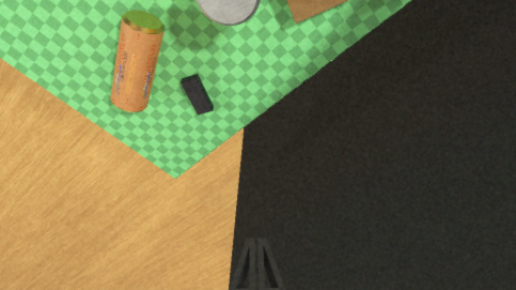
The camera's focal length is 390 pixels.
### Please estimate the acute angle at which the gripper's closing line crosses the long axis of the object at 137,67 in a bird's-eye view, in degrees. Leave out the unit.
68

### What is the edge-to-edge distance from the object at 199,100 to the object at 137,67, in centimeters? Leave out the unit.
4

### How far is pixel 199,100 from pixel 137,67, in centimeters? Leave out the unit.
11

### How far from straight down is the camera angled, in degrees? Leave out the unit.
39

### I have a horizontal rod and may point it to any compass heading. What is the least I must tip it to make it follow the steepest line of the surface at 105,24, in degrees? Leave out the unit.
0

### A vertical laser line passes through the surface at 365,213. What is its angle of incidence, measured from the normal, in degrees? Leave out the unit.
90

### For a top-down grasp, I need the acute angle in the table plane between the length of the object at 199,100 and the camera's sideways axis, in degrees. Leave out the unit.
71

